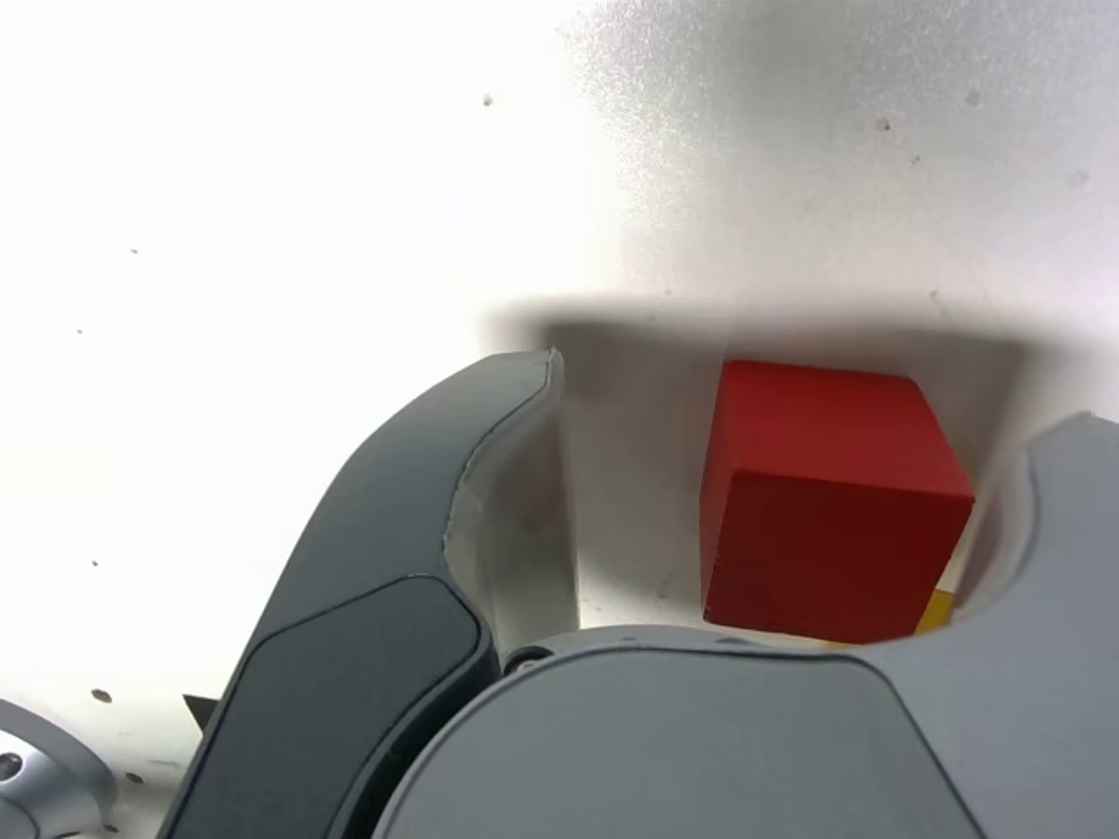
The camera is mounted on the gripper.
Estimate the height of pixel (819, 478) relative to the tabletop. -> 3.9 centimetres
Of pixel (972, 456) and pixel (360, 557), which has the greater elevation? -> Pixel (360, 557)
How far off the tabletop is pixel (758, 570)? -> 4.2 centimetres
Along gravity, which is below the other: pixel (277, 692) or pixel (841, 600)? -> Pixel (841, 600)
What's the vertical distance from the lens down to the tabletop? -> 13.5 centimetres
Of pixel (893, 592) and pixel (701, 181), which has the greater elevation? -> Pixel (893, 592)
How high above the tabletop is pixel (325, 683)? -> 9.9 centimetres
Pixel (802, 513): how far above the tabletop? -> 4.0 centimetres
